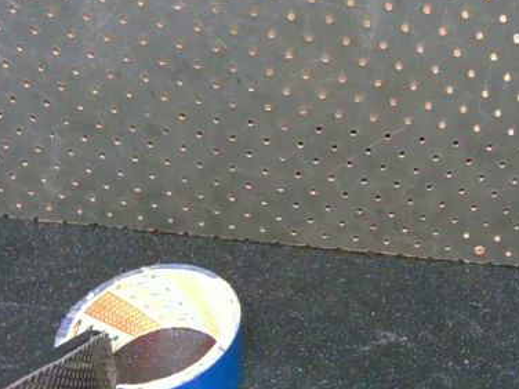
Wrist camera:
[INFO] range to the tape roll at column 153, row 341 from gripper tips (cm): 22
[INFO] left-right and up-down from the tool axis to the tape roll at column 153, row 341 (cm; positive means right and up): -11, -14
